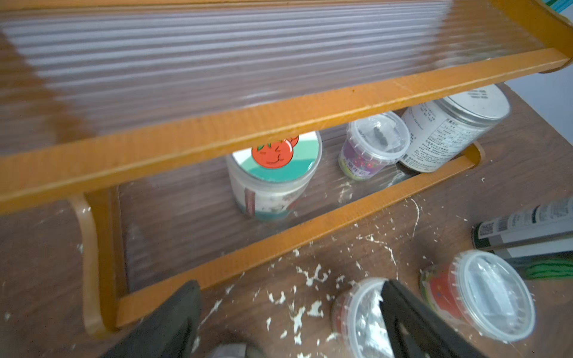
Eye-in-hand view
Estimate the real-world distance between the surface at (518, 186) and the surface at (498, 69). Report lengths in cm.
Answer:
27.9 centimeters
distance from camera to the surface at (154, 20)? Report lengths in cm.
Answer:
13.6 centimeters
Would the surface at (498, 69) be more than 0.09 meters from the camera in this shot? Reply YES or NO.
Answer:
YES
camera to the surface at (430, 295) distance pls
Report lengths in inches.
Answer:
8.7 inches
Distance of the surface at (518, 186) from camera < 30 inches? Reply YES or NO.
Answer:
YES
